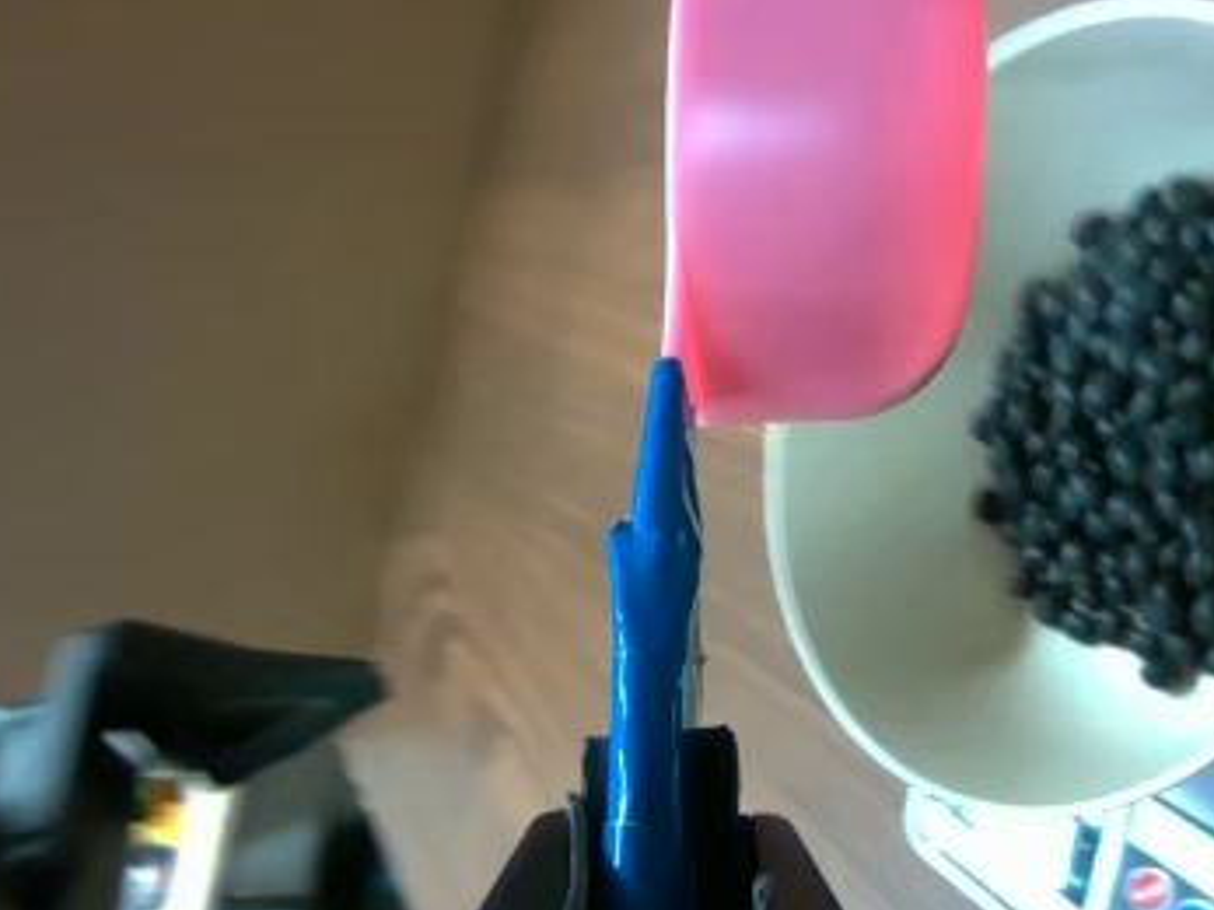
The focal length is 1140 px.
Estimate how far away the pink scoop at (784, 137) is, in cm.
13.0
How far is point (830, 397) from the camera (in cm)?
13.8
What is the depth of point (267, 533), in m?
0.960
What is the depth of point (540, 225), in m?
0.798
